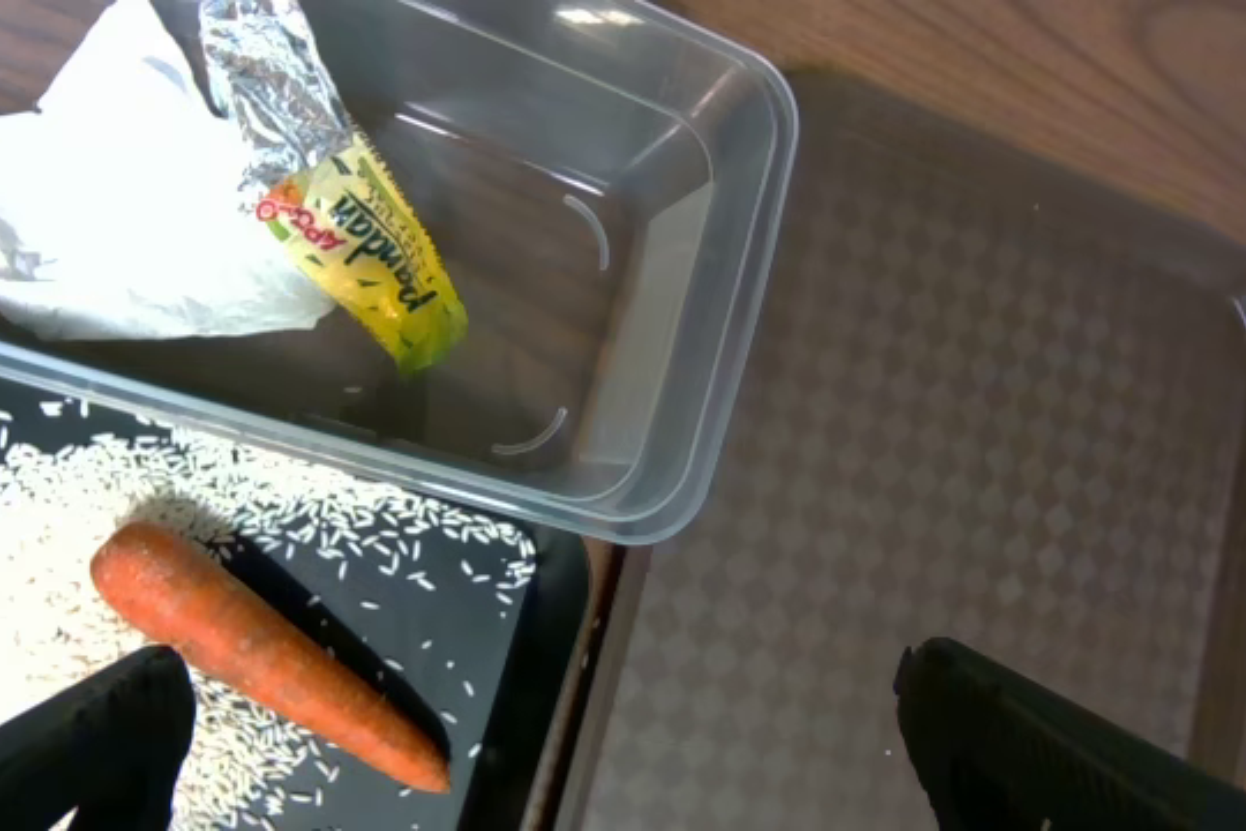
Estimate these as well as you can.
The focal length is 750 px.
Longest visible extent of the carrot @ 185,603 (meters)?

Approx. 0.135 meters.

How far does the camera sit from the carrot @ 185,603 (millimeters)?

Approx. 221 millimeters.

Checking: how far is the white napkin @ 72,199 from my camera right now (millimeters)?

Approx. 232 millimeters.

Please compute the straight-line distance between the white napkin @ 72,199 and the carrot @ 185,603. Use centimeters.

Approx. 13.0 centimeters.

